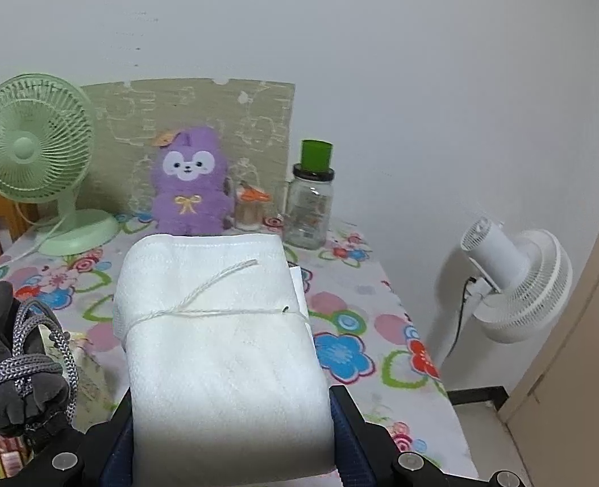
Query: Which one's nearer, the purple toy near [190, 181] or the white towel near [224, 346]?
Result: The white towel.
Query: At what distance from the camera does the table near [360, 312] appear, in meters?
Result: Around 0.48 m.
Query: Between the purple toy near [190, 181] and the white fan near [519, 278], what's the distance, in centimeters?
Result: Around 70 cm.
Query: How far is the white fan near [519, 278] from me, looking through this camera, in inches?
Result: Around 26 in.
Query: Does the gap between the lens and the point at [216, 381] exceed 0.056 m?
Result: Yes.
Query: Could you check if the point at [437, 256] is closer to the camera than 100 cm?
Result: Yes.
